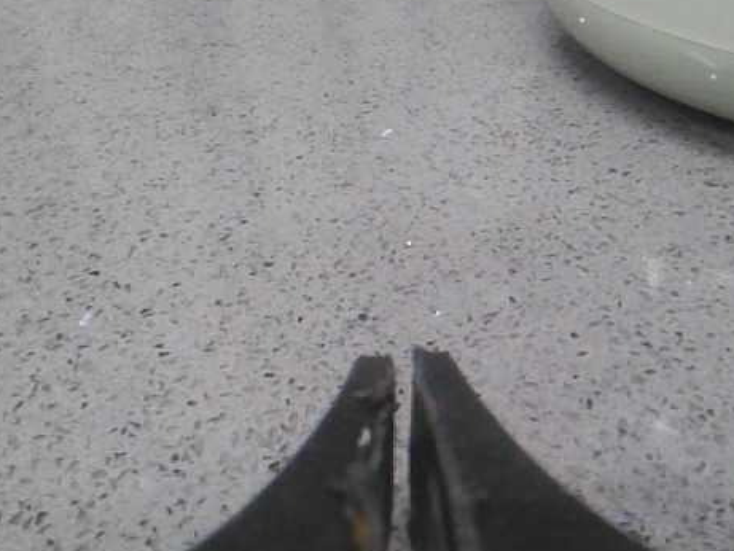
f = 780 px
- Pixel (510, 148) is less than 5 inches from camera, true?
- no
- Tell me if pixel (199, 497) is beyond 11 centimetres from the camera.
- yes
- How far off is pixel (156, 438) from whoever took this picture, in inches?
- around 6.8 inches
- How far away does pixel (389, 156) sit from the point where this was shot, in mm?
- around 263 millimetres
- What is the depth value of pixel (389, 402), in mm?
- around 98 millimetres
